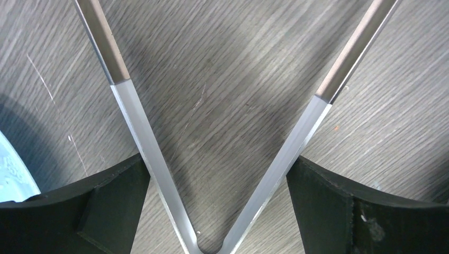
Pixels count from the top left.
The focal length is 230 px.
The side-to-side move that centers the gripper on the thin metal rod at pixel (x=175, y=214) is 2.9 cm left.
